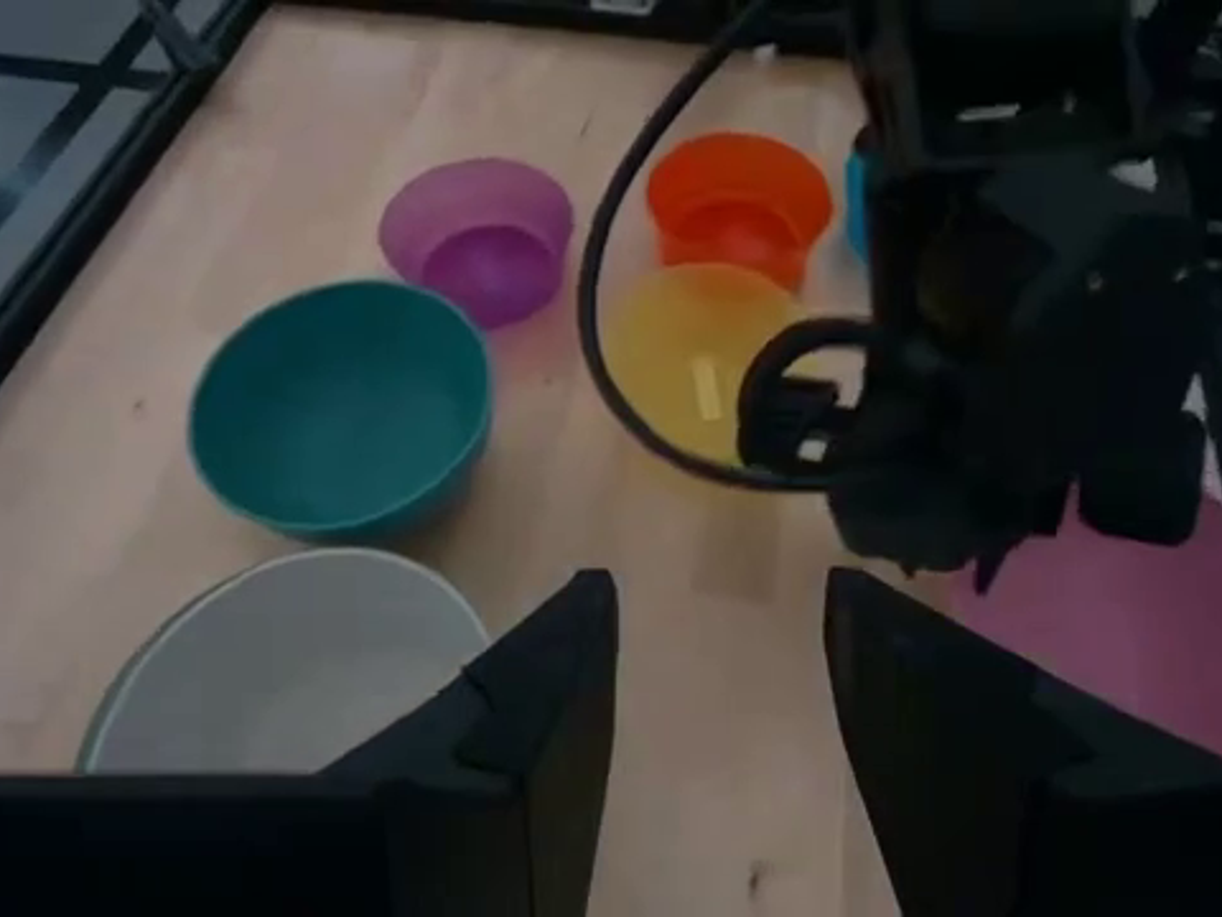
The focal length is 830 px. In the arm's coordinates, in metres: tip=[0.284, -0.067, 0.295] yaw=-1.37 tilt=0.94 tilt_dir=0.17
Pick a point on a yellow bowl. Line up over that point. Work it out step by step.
Yellow bowl: pixel (688, 360)
Going straight down, the gripper lands at: (650, 891)
Gap right in the image: about 0.021 m
Gap up in the image: about 0.284 m
Image right, in the arm's axes = (cos(yaw), sin(yaw)) = (cos(-1.37), sin(-1.37)) = (0.199, -0.980)
Image up, in the arm's axes = (-sin(yaw), cos(yaw)) = (0.980, 0.199)
Move = gap right * image right + gap up * image up = 0.021 * (0.199, -0.980) + 0.284 * (0.980, 0.199) = (0.282, 0.036) m
New position = tip + move = (0.284, -0.067) + (0.282, 0.036) = (0.566, -0.031) m
Distance to move = sqrt(0.282^2 + 0.036^2) = 0.284 m
Lined up to begin with (within 0.02 m)? 0.284 >= 0.02, so no
